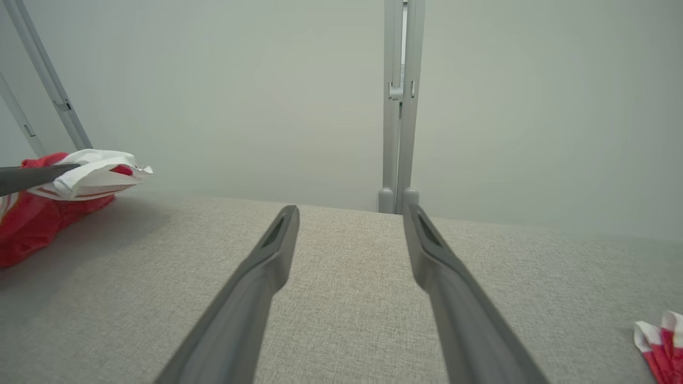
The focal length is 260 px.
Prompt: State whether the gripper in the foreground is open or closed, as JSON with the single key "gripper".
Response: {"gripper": "open"}

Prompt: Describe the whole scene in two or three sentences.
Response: Two grey gripper fingers reach over a pale, textured flat surface that is mostly empty. Red and white fabric lies at the left, where a dark tool-like object touches it, and another bit of red and white fabric shows at the lower right. Behind is a plain pale backdrop with metal poles.

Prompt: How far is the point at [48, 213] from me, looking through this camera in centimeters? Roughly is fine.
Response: 31 cm

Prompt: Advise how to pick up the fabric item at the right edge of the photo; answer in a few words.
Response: Pinch a raised fold gently, then lift slowly.

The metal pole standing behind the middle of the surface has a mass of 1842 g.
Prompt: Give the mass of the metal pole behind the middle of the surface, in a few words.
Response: 1842 g

